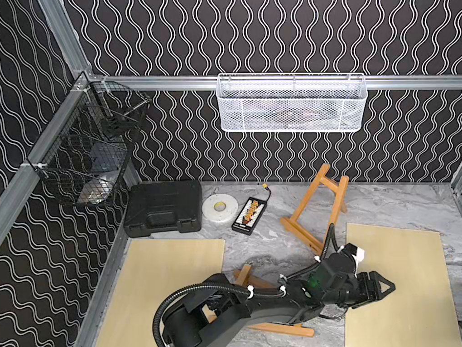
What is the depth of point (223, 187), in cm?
122.5
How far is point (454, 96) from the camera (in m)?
1.003
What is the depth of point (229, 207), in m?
1.156
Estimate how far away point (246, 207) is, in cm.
114.1
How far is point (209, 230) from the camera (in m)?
1.104
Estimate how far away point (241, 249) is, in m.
1.058
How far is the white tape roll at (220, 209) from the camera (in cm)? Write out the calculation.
Actual size ~ 12.5 cm
Opposite edges: (202, 209), (238, 209)
Apparent size = 238 - 202 = 36 px
Focal length ~ 340 px
Depth = focal length * actual size / apparent size = 340 * 12.5 / 36 = 118.1 cm
